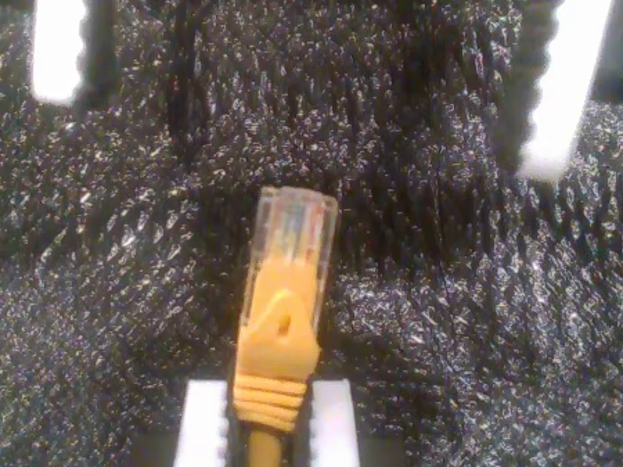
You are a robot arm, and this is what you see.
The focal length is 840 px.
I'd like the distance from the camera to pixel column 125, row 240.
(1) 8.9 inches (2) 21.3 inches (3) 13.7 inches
3

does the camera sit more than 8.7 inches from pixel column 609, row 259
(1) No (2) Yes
2

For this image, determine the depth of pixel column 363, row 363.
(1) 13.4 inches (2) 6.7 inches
1

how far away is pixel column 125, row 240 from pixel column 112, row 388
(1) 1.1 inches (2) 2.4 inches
2

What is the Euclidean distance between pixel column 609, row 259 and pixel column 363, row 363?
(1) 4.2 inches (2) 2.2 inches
1

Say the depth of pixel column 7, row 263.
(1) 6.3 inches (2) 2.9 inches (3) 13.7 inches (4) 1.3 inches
3

